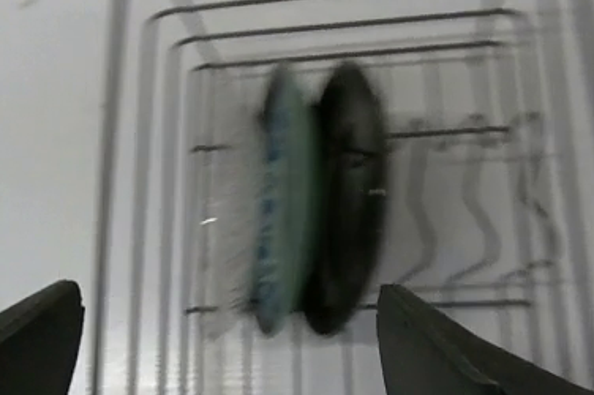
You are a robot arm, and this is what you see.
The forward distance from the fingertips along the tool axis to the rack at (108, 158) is twenty-four centimetres.
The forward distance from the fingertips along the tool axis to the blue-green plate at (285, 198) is eleven centimetres.
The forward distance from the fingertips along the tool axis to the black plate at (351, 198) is eleven centimetres.
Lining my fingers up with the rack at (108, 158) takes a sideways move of ten centimetres left.
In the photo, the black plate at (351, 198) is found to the right of the gripper.
